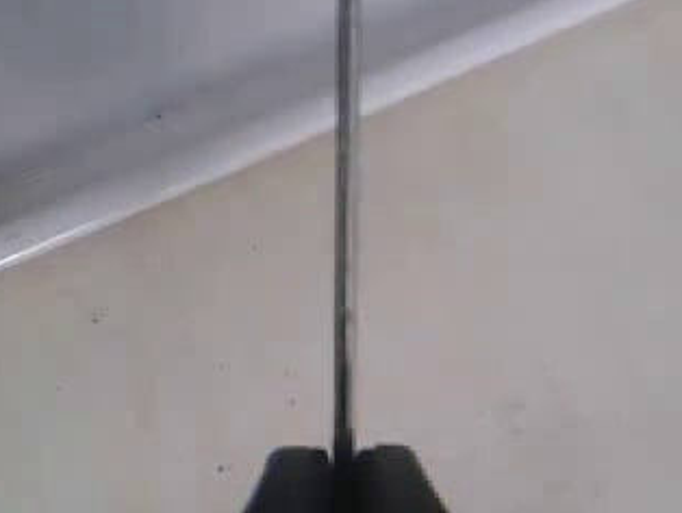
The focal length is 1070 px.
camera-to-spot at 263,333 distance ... 193 mm
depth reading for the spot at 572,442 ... 191 mm
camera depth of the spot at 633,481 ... 190 mm
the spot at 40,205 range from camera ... 192 mm
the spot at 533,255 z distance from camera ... 202 mm
